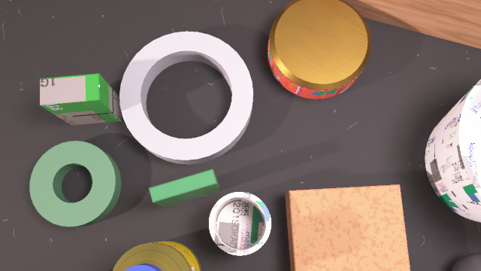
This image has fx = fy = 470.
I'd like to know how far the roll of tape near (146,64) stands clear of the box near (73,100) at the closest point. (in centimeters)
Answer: 0.4
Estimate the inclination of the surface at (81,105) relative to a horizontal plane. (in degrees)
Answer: 90
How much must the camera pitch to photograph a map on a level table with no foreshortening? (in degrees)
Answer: 12
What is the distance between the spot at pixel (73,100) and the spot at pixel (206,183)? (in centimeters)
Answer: 11.5
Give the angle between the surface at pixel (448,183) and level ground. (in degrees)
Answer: 82
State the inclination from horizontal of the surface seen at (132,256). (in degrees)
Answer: 58
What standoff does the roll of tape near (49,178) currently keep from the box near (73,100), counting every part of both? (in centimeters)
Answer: 1.8
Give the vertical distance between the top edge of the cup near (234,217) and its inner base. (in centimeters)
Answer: 4.1
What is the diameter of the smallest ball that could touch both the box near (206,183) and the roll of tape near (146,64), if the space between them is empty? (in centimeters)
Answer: 1.7
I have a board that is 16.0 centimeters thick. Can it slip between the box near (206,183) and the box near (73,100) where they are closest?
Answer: no
